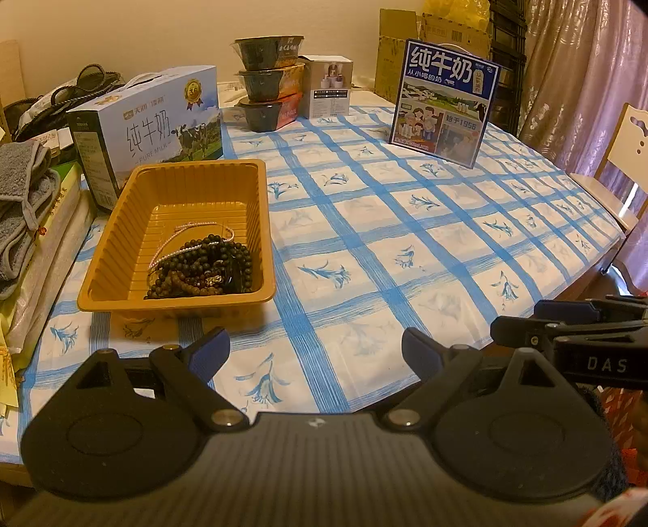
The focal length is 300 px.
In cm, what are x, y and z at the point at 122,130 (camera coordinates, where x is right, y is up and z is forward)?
(-28.6, 18.8, 35.2)

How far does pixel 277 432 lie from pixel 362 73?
165.7 cm

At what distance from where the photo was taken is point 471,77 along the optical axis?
1.734 ft

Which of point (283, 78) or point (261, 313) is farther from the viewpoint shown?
point (283, 78)

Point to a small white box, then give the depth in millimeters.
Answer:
(330, 87), 772 millimeters

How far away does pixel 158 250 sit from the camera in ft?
1.248

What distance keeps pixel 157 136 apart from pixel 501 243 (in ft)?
2.004

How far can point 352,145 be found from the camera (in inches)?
27.02

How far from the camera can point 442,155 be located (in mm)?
679

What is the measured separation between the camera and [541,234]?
48.4 centimetres

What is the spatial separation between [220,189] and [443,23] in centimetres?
101.9

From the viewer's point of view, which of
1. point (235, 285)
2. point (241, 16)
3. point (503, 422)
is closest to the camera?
point (503, 422)

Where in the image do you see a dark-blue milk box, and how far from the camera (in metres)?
[444,103], 0.599 metres

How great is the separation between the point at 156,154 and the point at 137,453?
50.6 centimetres

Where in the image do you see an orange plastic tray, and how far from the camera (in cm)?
(121, 260), 32.7 cm

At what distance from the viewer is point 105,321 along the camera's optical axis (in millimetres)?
289

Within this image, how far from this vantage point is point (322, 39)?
3.820 ft

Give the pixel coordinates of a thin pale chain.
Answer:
(190, 229)

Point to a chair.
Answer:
[619,170]

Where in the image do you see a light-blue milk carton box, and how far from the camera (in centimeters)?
(149, 129), 40.2 centimeters

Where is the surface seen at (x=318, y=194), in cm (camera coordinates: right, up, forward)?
(0.6, 10.8, 51.6)

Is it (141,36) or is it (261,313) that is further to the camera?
(141,36)

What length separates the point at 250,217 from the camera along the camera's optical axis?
0.415m
